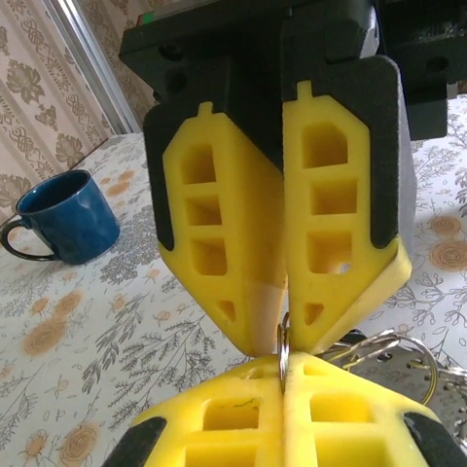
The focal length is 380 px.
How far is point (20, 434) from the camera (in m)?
0.30
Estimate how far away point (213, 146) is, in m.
0.10
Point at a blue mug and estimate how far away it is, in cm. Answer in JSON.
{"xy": [65, 209], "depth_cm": 41.2}
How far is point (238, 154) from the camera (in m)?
0.10
